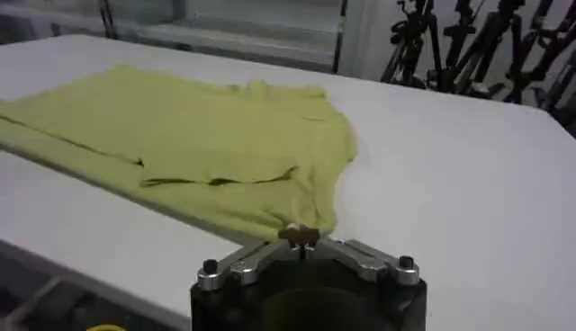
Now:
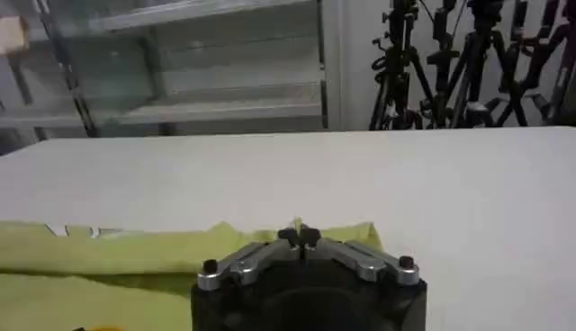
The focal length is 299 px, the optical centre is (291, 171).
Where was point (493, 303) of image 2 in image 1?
[410, 198]
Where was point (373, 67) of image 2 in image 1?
[393, 29]
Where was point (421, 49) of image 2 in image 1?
[441, 18]
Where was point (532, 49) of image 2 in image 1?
[548, 41]
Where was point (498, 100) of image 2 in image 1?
[501, 85]
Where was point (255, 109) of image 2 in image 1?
[271, 46]
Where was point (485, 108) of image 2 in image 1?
[487, 91]
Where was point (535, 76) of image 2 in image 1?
[543, 69]
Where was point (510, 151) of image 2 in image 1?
[477, 117]
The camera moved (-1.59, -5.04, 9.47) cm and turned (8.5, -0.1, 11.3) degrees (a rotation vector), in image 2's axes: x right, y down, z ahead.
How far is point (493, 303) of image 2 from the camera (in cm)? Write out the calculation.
In image 1: (410, 198)
Lens distortion: small
Without the rotation = (410, 198) rotated by (-8.5, 0.1, -11.3) degrees = (420, 219)
Shift in y = 219 - 303 = -84 px
Pixels from centre = 219 - 171 = 48 px
Depth = (focal length * move down - pixels from centre * move ahead) / shift = (299 * (-5.04) - 48 * 9.47) / (-84) = (-1506.96 - 454.56) / (-84) = -1961.52 / (-84) = 23.4 cm
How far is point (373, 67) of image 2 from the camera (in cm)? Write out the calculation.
In image 1: (393, 29)
Lens distortion: small
Without the rotation = (393, 29) rotated by (-8.5, 0.1, -11.3) degrees = (364, 64)
Shift in x = 364 - 373 = -9 px, too small to triangulate
Estimated depth ~ 122.9 cm
